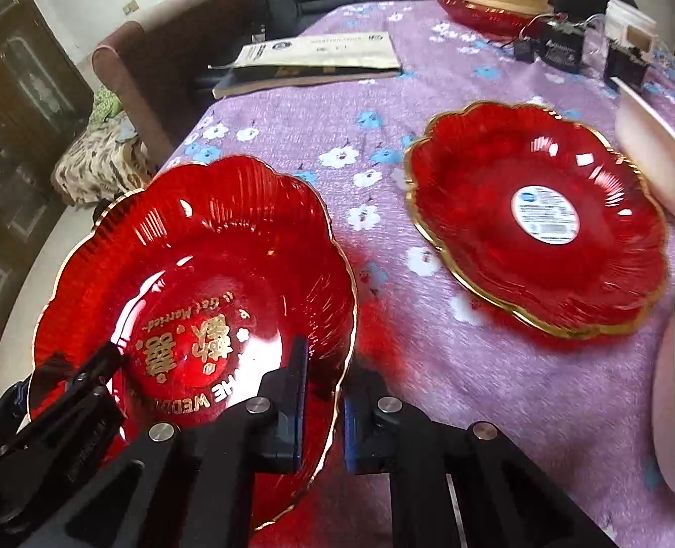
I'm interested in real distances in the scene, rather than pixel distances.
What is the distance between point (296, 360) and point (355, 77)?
0.271 meters

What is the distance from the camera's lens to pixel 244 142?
236mm

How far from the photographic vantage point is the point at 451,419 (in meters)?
0.112

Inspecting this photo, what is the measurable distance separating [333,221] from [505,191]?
10.5cm

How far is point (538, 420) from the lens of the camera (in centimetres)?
10.2

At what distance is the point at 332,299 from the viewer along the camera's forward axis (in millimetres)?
124

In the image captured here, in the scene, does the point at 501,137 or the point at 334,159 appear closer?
the point at 501,137

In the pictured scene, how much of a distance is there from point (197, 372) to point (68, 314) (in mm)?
109

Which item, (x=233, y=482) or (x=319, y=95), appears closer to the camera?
(x=233, y=482)

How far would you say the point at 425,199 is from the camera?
0.474 ft

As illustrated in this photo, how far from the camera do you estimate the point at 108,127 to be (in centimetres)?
145.7

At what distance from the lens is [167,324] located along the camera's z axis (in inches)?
6.36

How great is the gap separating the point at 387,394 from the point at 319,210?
0.079 m

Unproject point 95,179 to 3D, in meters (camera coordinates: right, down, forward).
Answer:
(-1.437, -0.569, 1.393)

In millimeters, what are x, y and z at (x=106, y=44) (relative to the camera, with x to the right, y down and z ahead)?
(-778, -796, 621)

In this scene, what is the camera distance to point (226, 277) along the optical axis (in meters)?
0.168

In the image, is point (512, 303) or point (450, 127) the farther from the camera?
point (450, 127)

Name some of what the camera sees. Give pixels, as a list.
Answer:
- red dish (492, 21)
